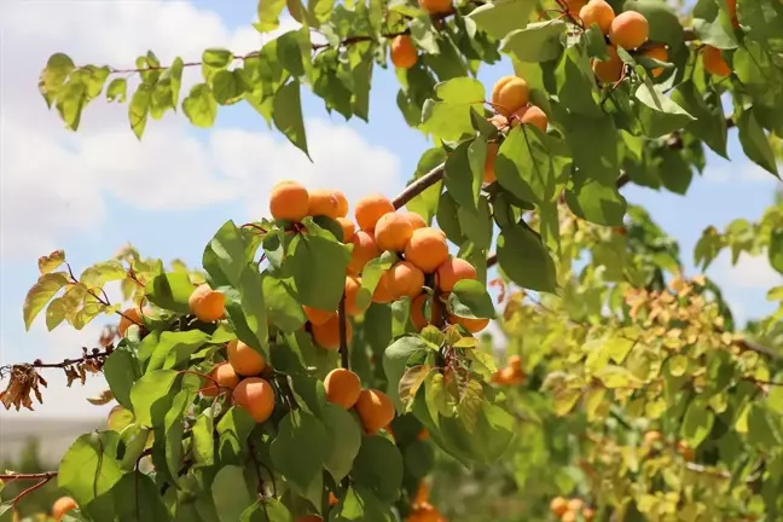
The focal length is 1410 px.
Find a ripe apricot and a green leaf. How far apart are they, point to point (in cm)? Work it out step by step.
Ripe apricot: pixel (427, 249), depth ≈ 119.9 cm
Green leaf: pixel (290, 115), depth ≈ 157.8 cm
Gap across the image ≈ 21.0 cm
Depth gap = 157.8 − 119.9 = 37.9 cm
Total distance = √(gap across the image² + depth gap²) = √(21.0² + 37.9²) = 43.3 cm
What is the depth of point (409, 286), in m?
1.198
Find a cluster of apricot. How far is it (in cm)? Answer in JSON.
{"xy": [369, 247], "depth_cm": 124.9}
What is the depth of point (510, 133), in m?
1.263
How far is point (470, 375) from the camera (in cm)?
113.5
